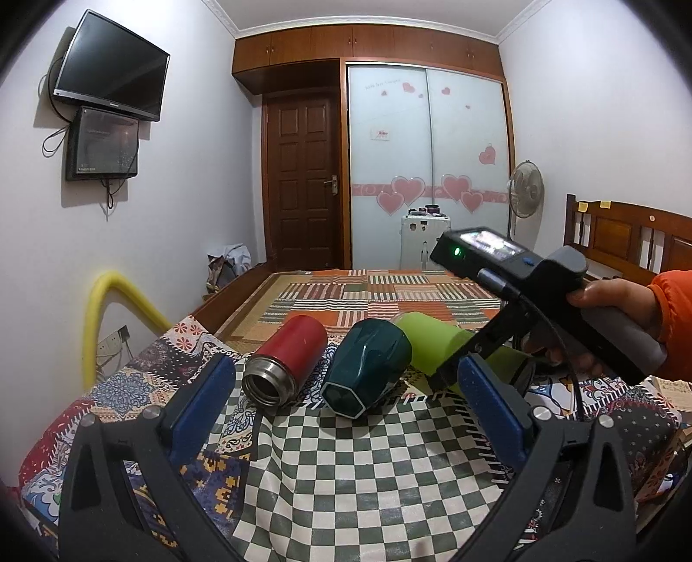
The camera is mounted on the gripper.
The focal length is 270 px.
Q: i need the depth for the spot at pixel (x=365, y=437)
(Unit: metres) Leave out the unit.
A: 0.20
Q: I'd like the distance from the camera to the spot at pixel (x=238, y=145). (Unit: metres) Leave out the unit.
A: 2.20
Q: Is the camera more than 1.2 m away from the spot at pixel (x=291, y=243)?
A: yes
